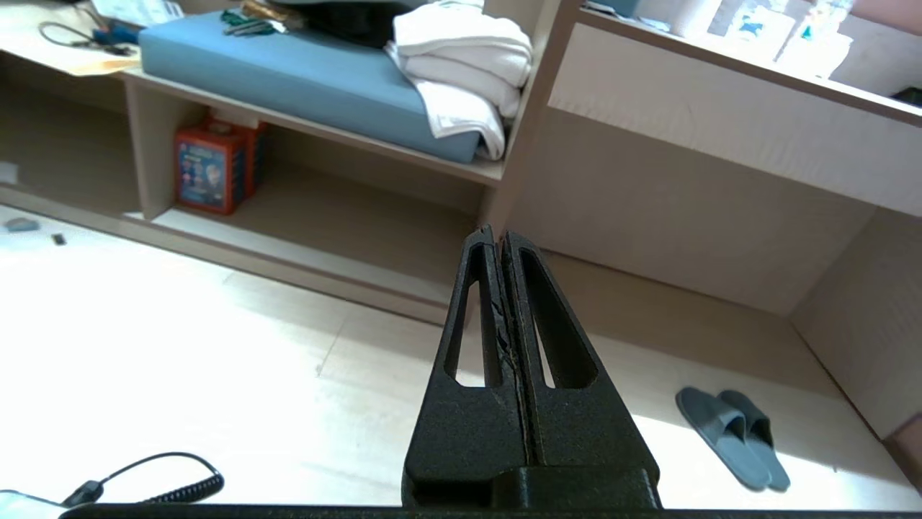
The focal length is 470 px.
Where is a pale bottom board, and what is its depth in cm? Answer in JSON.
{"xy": [174, 354], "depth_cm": 92.1}
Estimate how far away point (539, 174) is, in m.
1.49
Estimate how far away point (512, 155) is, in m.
0.94
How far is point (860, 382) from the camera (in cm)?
134.7
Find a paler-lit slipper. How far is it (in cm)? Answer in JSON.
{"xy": [715, 419], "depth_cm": 110.2}
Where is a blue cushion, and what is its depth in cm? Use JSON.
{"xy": [325, 80], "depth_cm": 93.4}
